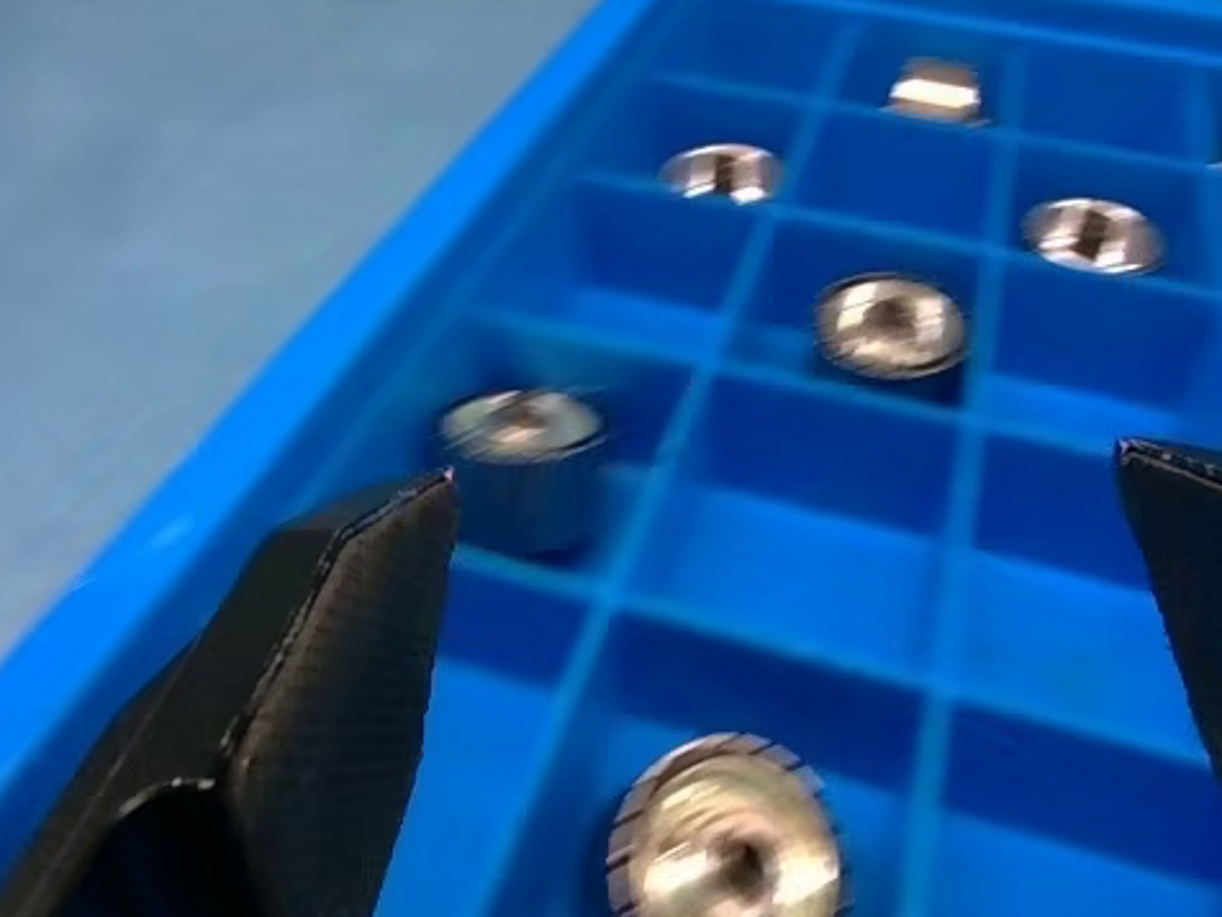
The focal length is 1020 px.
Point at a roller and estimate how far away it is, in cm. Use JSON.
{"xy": [727, 851], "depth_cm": 14.7}
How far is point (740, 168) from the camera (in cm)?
26.7
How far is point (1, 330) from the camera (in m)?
0.315
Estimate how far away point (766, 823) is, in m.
0.149
